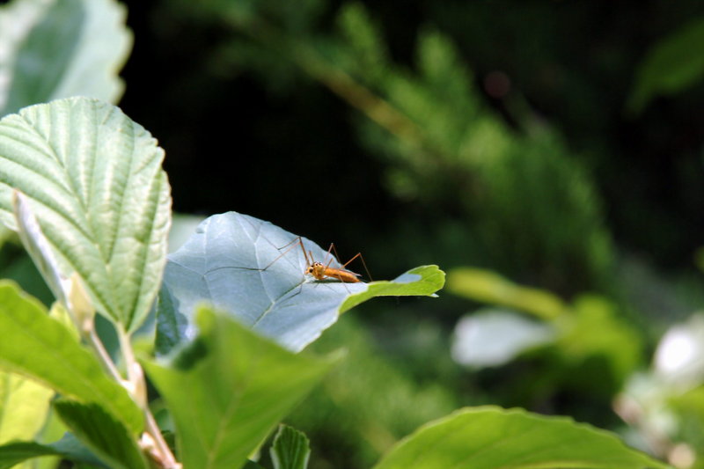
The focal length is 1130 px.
### Of the large green leaf at (272, 281) and the crane fly at (325, 267), which is a longer way from the camera?
The crane fly.

### How far off is the large green leaf at (272, 281) from the crane fly at (325, 267)?
4.2 cm.

